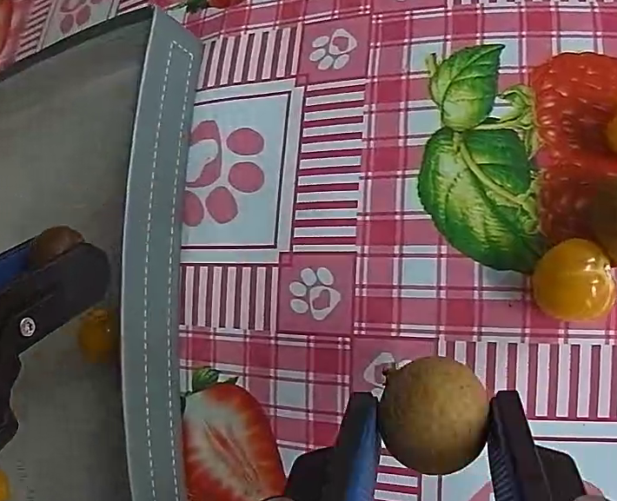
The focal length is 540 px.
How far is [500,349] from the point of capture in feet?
0.520

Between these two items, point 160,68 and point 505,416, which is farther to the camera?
point 160,68

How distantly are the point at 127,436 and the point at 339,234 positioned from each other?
0.105 meters

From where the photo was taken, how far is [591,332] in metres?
0.147

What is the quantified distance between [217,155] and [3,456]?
21.4 cm

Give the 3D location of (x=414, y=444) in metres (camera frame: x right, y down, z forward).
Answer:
(0.021, 0.041, 0.106)

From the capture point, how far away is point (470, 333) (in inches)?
6.43

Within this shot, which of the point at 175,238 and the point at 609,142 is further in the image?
the point at 175,238

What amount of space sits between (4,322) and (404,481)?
133 mm

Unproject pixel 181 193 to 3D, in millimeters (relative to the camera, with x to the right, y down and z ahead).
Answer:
(-53, -24, 218)

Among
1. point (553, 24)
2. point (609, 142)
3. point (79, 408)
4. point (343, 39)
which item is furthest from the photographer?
point (79, 408)

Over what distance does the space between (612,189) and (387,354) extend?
9.0 centimetres

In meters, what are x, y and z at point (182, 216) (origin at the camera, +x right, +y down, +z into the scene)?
(-0.053, -0.014, 0.219)

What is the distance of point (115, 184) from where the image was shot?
0.237m

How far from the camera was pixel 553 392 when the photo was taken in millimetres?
149

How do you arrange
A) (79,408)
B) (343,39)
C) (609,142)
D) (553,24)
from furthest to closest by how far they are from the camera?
1. (79,408)
2. (343,39)
3. (553,24)
4. (609,142)

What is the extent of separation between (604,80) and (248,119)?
13.6 centimetres

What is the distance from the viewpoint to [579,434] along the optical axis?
14.4 centimetres

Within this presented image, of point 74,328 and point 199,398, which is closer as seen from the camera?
point 199,398

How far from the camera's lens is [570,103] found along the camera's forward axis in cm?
15.9

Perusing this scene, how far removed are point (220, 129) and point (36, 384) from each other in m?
0.159

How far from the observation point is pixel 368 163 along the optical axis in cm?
18.8

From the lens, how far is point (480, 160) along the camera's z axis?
169 millimetres
